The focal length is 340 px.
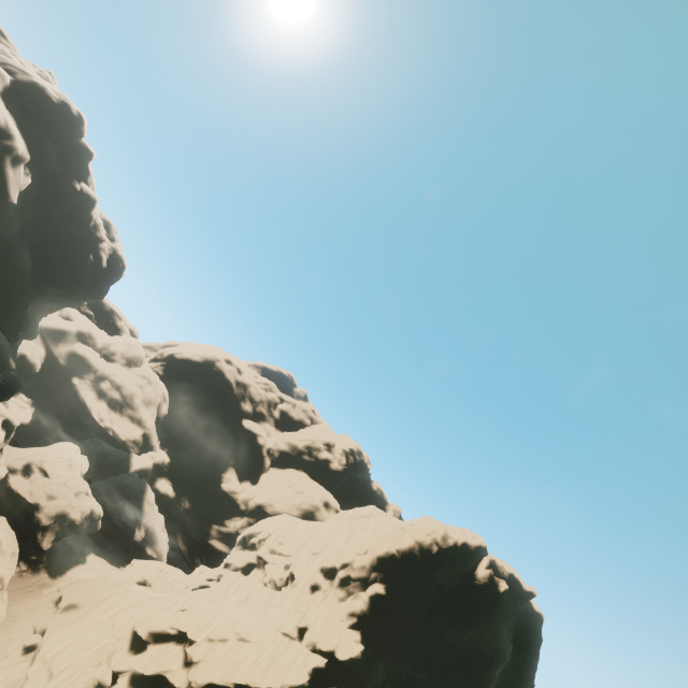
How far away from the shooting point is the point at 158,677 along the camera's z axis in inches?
1238

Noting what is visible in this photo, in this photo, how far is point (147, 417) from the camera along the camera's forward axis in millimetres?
75562

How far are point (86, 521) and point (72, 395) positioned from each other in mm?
31074

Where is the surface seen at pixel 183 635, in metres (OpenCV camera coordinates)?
(-16.37, 29.72, 35.03)

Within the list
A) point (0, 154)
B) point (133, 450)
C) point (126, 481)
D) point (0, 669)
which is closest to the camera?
point (0, 669)

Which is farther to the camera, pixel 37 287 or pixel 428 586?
pixel 37 287

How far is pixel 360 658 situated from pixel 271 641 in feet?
30.9

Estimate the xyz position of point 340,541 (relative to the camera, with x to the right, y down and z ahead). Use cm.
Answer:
(-63, 3285, 5728)

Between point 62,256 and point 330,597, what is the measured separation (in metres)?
60.3

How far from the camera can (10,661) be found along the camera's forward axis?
1235 inches

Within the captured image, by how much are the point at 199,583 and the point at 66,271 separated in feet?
173

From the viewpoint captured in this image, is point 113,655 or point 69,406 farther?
point 69,406

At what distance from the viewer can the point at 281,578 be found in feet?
160

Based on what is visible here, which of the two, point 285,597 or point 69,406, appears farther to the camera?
point 69,406

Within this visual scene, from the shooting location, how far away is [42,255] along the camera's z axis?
1930 inches

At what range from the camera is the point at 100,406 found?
6950cm

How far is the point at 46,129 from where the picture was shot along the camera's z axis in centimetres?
4525

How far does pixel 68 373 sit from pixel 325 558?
66.2m

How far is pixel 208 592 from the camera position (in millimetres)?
50781

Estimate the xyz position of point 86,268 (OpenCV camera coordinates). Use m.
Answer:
(-40.81, -12.01, 54.53)

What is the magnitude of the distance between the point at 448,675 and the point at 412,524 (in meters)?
16.0

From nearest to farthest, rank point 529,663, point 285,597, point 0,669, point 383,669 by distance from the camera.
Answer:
point 0,669 < point 383,669 < point 285,597 < point 529,663

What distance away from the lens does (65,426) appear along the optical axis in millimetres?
68438
